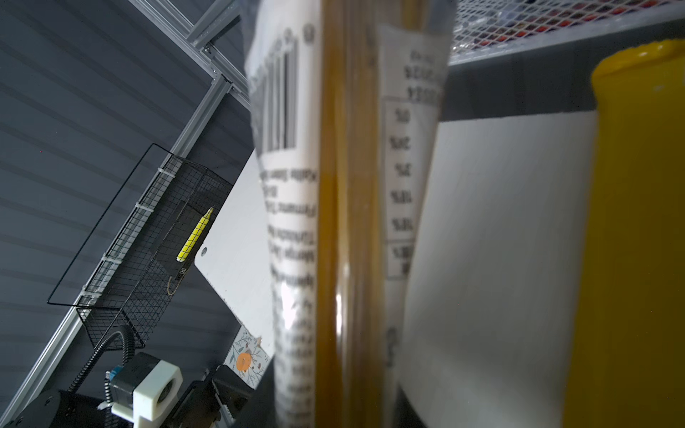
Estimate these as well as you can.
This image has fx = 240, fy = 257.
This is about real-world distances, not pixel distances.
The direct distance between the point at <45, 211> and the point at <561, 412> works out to 75.0 cm.
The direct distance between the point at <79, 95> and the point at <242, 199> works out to 45.8 cm.
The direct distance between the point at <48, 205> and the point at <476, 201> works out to 71.9 cm.
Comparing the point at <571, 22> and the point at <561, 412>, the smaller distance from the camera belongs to the point at <561, 412>.
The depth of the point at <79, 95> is 47.3 cm.
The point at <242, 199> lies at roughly 31.7 cm from the camera.
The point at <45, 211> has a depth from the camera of 46.9 cm.
